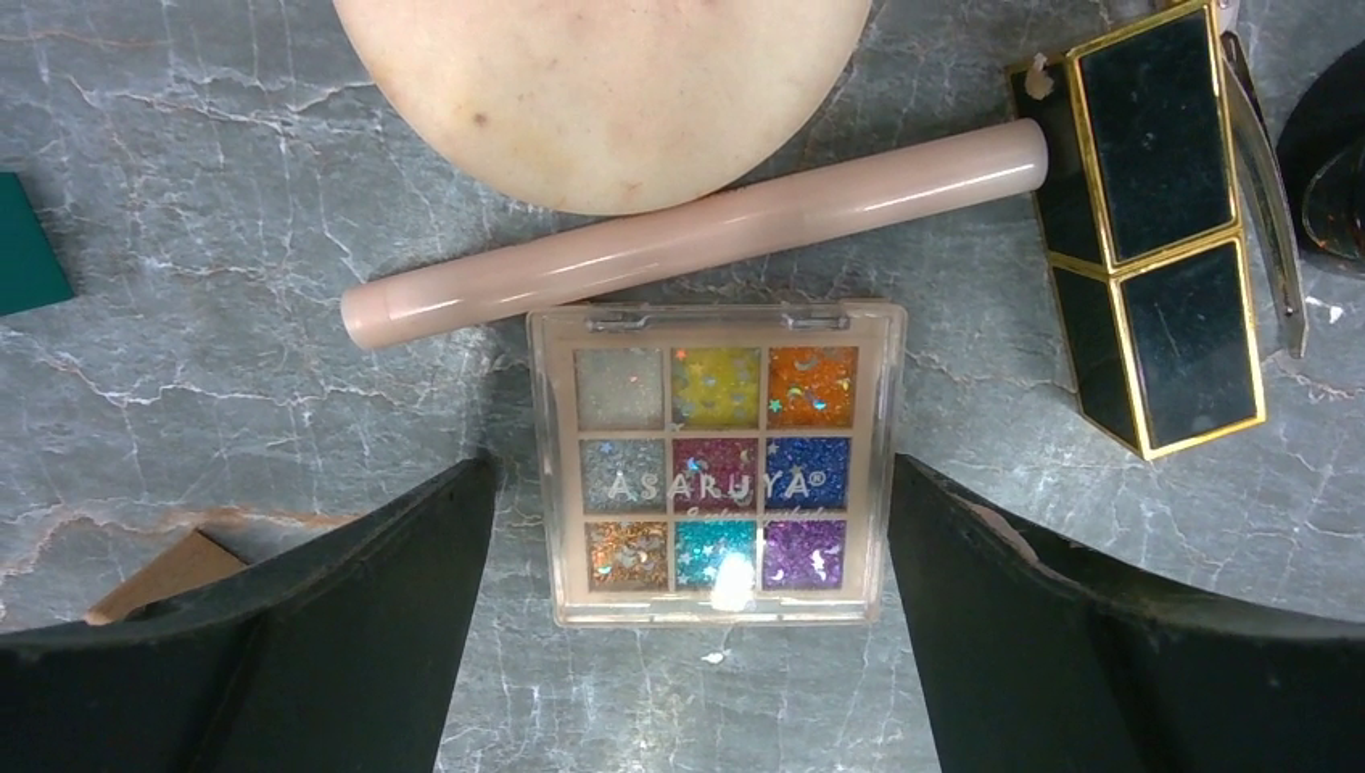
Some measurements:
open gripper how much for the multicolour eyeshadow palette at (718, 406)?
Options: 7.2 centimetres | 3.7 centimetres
7.2 centimetres
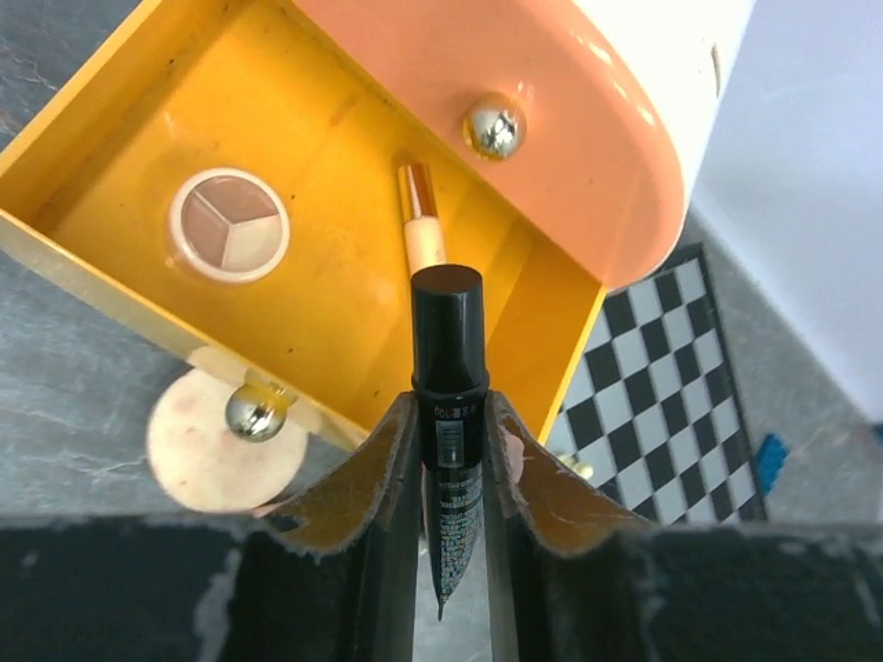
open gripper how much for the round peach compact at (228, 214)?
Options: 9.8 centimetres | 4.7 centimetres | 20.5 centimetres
4.7 centimetres
